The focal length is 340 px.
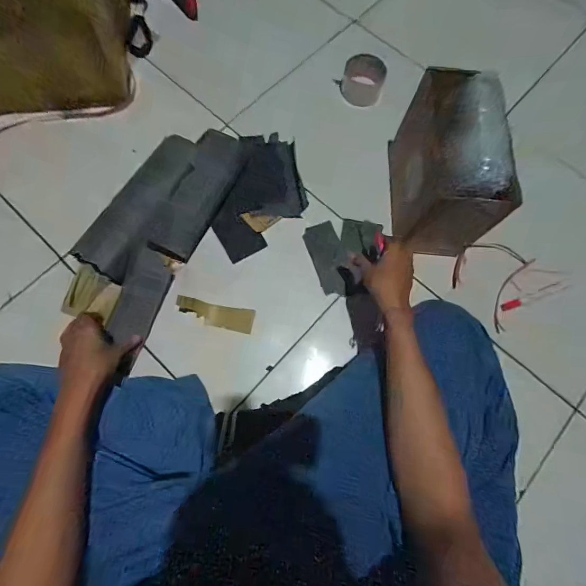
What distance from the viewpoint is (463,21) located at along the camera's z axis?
683mm

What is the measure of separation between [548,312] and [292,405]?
2.107 ft

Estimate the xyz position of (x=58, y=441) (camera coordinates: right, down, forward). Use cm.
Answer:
(-25.7, 16.3, 37.1)

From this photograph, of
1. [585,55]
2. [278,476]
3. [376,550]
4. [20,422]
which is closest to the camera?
[376,550]

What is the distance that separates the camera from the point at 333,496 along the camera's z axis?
383 millimetres

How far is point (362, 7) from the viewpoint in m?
0.721

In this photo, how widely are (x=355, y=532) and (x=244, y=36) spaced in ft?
3.006

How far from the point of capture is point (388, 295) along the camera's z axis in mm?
438

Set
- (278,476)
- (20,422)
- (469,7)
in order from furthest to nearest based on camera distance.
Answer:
(469,7) > (20,422) > (278,476)

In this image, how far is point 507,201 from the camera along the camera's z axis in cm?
44.6

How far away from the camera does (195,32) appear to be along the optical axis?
74.0 cm

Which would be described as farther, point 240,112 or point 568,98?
point 568,98

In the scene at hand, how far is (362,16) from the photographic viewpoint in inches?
28.70

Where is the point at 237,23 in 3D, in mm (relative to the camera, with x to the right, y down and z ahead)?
(-120, -586, 736)

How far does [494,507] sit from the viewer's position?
414 mm

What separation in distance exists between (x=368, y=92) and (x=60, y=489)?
80.3cm

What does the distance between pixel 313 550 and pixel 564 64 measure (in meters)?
1.210

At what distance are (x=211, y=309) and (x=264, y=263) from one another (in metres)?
0.123

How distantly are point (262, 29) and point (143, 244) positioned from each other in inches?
22.00

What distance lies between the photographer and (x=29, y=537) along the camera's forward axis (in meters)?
0.319

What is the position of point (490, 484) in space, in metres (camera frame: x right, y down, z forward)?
(0.244, 0.238, 0.419)

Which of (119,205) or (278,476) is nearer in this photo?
(278,476)

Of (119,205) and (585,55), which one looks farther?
(585,55)
